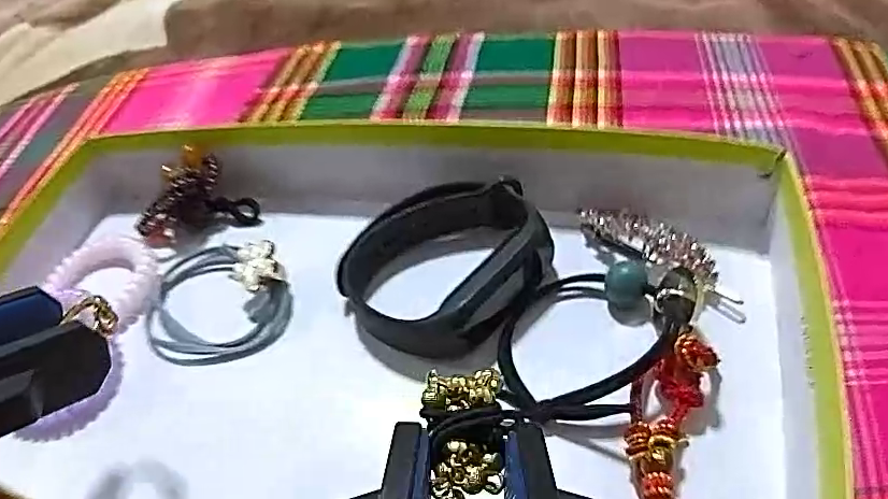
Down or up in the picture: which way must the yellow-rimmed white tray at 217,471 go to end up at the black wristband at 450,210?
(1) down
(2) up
(2) up
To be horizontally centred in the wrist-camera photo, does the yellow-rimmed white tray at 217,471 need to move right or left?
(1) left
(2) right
(2) right
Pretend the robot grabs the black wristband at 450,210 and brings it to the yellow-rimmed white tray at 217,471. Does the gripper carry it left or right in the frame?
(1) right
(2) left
(2) left
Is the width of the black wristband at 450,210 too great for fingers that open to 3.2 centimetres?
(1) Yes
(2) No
(1) Yes
